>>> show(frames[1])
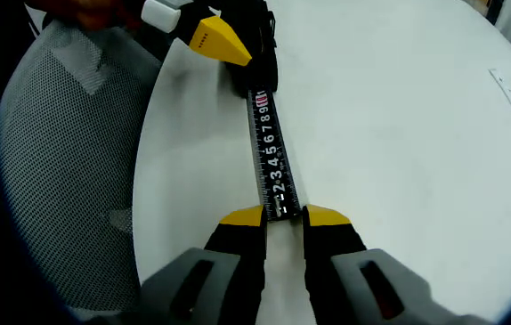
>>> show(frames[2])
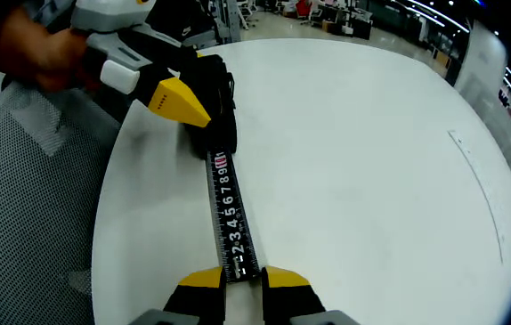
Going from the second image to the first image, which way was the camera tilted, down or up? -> down
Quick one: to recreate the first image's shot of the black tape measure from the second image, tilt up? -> no
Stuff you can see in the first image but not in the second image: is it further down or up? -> down
